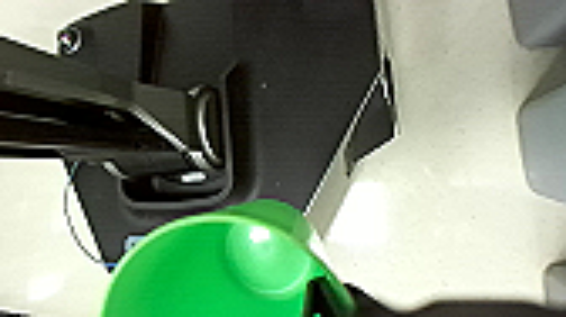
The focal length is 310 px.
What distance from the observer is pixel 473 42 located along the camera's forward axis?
2.157ft

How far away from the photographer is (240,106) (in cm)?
45.4

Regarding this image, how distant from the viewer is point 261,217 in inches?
5.87

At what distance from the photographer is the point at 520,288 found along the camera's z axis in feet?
2.03

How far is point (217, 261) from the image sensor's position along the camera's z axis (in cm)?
19.3

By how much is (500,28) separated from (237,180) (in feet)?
2.12

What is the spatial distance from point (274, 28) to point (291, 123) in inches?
6.23

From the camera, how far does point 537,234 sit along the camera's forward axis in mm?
614

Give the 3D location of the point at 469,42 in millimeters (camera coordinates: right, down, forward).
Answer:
(407, -253, 659)

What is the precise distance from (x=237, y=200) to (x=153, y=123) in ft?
0.53

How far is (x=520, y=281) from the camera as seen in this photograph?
2.029 feet

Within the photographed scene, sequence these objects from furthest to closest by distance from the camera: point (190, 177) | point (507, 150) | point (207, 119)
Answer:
1. point (507, 150)
2. point (190, 177)
3. point (207, 119)

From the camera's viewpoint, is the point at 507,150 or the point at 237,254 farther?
the point at 507,150

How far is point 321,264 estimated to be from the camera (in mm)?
146

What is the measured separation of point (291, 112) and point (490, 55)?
50.1 cm

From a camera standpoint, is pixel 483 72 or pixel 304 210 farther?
pixel 483 72

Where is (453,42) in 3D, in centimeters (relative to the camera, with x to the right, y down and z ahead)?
(37.5, -25.6, 66.8)

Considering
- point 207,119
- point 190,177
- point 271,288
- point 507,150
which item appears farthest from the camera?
point 507,150

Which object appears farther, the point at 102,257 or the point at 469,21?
the point at 469,21

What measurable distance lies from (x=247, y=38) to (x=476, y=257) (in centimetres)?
63.5

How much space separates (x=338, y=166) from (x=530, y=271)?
50.4 cm

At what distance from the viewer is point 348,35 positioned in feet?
1.44

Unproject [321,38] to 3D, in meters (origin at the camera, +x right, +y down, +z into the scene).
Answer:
(0.058, -0.177, 0.451)
